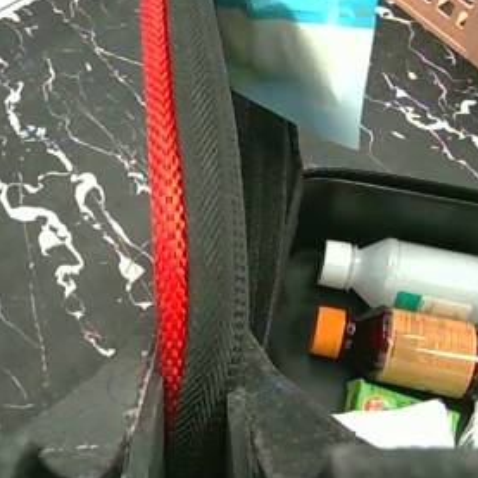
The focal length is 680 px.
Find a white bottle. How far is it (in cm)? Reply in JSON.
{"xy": [392, 273], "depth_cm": 40.3}
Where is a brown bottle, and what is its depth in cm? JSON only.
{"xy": [402, 349], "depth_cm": 37.8}
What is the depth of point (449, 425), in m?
0.36
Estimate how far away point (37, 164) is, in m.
0.49
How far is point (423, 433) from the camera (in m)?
0.36
